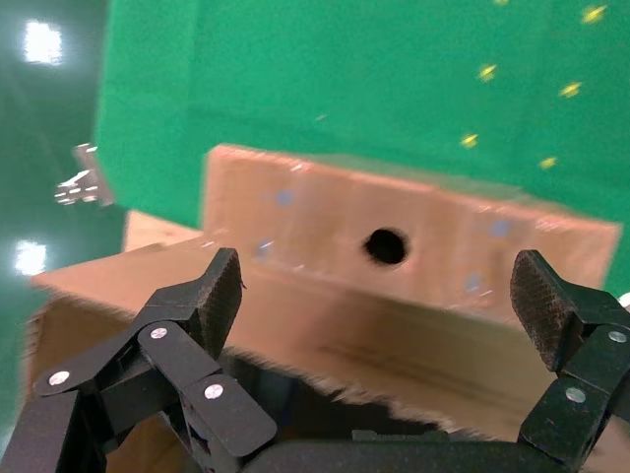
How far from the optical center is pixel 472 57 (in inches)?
15.63

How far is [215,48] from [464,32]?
24.4cm

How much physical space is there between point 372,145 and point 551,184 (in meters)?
0.180

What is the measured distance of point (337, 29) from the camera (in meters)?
0.414

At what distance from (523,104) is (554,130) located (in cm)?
3.9

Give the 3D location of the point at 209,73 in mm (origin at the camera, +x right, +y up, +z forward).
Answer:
(-105, 163, 441)

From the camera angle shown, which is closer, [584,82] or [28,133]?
[584,82]

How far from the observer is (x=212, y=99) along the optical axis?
44.4 centimetres

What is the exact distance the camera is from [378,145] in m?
0.420

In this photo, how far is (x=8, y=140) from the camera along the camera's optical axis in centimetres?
54.3

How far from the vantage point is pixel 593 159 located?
391 mm

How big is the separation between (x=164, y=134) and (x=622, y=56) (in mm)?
455

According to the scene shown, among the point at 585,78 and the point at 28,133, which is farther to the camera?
the point at 28,133

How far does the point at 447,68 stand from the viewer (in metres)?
0.402

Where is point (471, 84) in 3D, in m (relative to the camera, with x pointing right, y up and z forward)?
(0.150, 0.146, 0.400)

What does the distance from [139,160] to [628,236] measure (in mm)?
505

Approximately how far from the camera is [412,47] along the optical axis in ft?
1.326

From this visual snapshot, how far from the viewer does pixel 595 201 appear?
395 millimetres

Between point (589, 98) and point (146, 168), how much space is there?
1.472 feet

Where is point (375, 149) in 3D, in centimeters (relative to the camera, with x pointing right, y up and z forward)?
(6.1, 8.6, 42.2)
